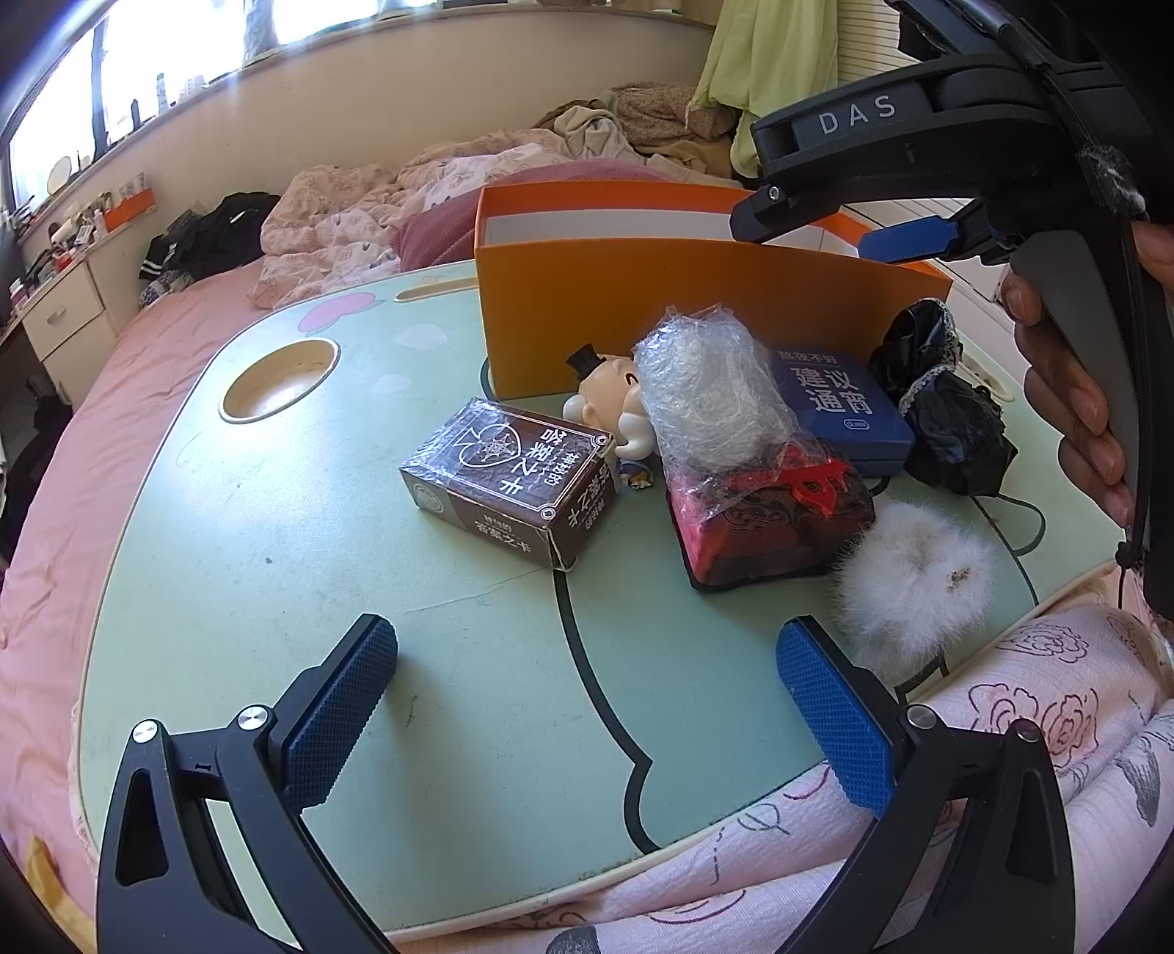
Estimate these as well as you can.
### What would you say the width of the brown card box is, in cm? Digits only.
4.0

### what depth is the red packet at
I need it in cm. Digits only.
10.8

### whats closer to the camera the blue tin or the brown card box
brown card box

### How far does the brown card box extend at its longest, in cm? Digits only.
5.9

